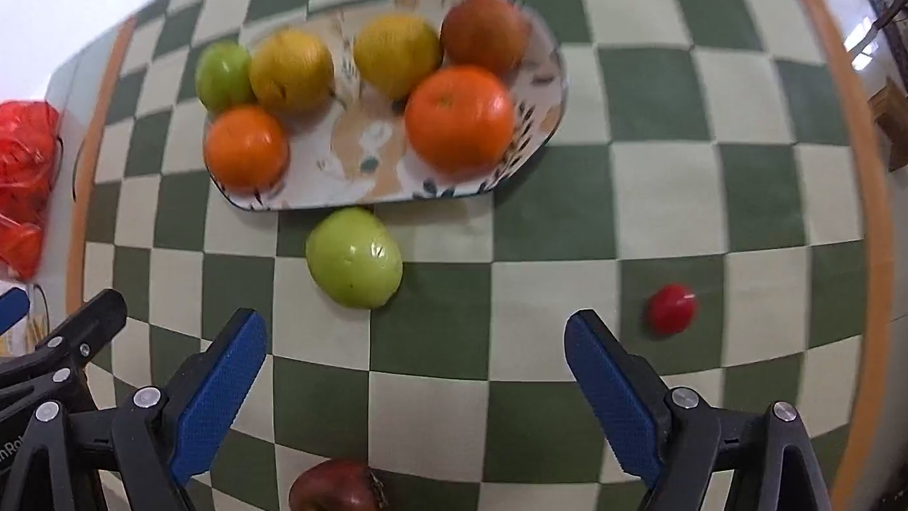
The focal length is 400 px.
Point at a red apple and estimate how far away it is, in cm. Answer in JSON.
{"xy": [338, 500], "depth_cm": 18.7}
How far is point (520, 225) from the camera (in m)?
0.24
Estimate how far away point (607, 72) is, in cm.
24.3
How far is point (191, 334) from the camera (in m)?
0.29
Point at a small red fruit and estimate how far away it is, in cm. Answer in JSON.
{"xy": [672, 308], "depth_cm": 18.7}
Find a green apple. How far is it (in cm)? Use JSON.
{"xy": [354, 259], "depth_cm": 21.4}
